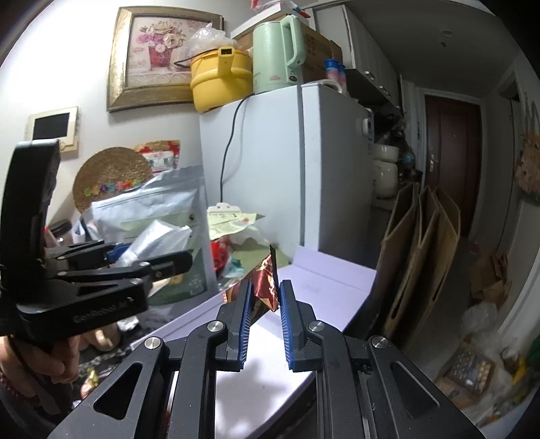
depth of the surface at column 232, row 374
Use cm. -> About 26.4 centimeters.
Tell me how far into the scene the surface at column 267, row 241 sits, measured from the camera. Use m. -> About 0.617 meters.
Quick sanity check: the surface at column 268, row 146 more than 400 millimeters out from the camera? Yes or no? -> Yes.
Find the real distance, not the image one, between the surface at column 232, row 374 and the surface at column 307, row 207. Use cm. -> About 38.6 centimeters.
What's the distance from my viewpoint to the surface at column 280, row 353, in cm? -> About 29.9 centimeters.
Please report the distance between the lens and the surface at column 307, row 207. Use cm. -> About 48.5 centimeters.
